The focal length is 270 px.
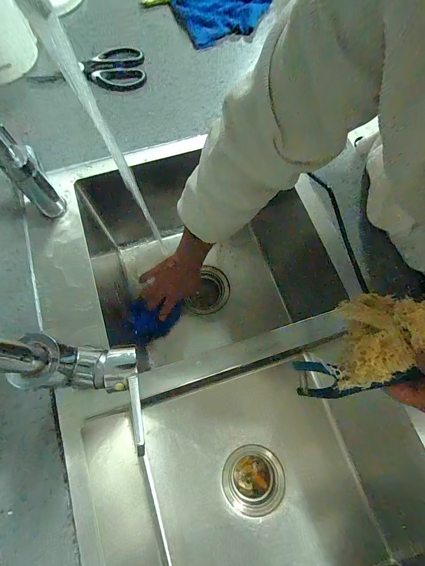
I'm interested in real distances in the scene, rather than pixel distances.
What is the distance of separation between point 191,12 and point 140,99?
0.642ft

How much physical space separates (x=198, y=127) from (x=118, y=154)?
19.3cm

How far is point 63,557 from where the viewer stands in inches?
9.90

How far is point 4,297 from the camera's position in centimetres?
34.4

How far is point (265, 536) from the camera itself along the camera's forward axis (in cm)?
43.4

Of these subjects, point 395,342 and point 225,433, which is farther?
point 225,433

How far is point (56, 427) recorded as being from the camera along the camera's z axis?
11.59 inches

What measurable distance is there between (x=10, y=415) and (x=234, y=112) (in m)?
0.381

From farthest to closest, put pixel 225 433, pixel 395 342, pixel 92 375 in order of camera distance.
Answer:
pixel 225 433 > pixel 92 375 > pixel 395 342

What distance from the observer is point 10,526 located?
0.848 ft

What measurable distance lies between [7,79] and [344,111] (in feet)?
1.812

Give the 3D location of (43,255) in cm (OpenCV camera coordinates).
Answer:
(-22.9, -3.5, 37.3)

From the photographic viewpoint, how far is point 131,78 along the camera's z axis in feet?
1.575

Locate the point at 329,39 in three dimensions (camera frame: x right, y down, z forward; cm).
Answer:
(7.0, -14.5, 17.8)

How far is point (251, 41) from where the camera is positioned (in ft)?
1.731

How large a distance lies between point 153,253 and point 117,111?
0.850 ft

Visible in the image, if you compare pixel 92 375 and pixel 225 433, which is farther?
pixel 225 433

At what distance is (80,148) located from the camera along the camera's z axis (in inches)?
17.27

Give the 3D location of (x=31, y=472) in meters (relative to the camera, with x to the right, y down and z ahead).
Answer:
(-0.195, 0.207, 0.278)

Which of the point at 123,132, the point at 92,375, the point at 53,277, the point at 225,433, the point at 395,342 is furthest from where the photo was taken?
the point at 225,433

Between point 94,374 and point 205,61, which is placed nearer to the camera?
point 94,374

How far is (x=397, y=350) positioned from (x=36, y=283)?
40.1 cm

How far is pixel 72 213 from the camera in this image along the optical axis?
397 mm
